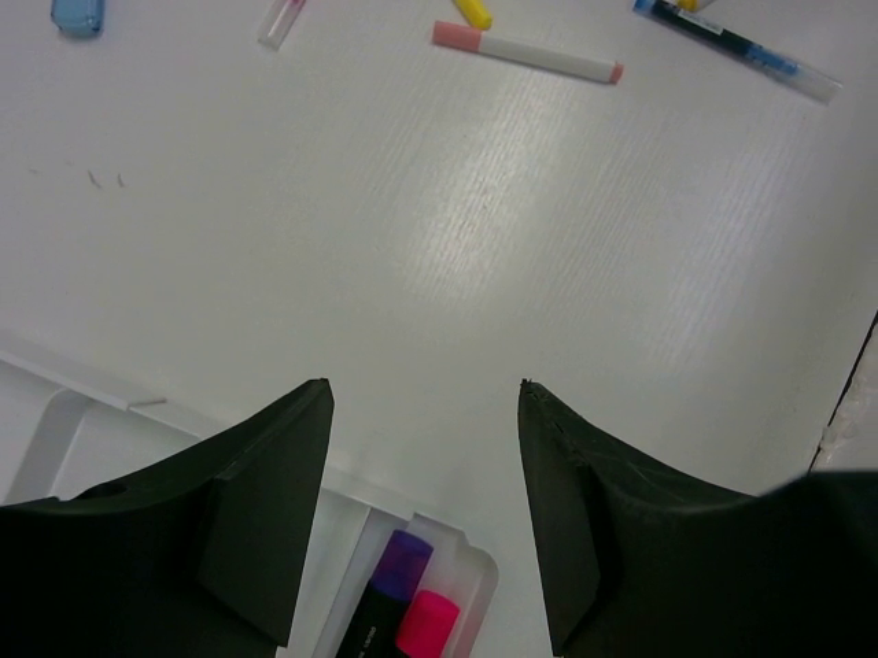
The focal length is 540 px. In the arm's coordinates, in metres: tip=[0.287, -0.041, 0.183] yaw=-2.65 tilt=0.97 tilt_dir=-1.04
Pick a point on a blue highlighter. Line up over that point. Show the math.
Blue highlighter: pixel (89, 23)
Where the gripper would land: (447, 387)
Offset right in the picture ~ -0.220 m
Offset up in the picture ~ 0.228 m
Picture right, in the arm's axes = (cos(yaw), sin(yaw)) = (cos(-2.65), sin(-2.65)) = (-0.882, -0.472)
Picture up, in the arm's axes = (-sin(yaw), cos(yaw)) = (0.472, -0.882)
Move = offset right * picture right + offset up * picture up = -0.220 * (-0.882, -0.472) + 0.228 * (0.472, -0.882) = (0.302, -0.097) m
Target = tip + move = (0.287, -0.041) + (0.302, -0.097) = (0.589, -0.138) m
Distance to move = sqrt(0.302**2 + (-0.097)**2) = 0.317 m
Lined up before moving (within 0.02 m)? 0.317 >= 0.02, so no
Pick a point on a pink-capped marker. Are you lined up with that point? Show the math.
Pink-capped marker: pixel (453, 34)
Where the gripper would land: (447, 387)
Offset right in the picture ~ 0.006 m
Offset up in the picture ~ 0.224 m
Picture right, in the arm's axes = (cos(yaw), sin(yaw)) = (cos(-2.65), sin(-2.65)) = (-0.882, -0.472)
Picture up, in the arm's axes = (-sin(yaw), cos(yaw)) = (0.472, -0.882)
Move = offset right * picture right + offset up * picture up = 0.006 * (-0.882, -0.472) + 0.224 * (0.472, -0.882) = (0.100, -0.200) m
Target = tip + move = (0.287, -0.041) + (0.100, -0.200) = (0.387, -0.241) m
Distance to move = sqrt(0.100**2 + (-0.200)**2) = 0.224 m
Lined up (within 0.02 m)? 0.224 >= 0.02, so no
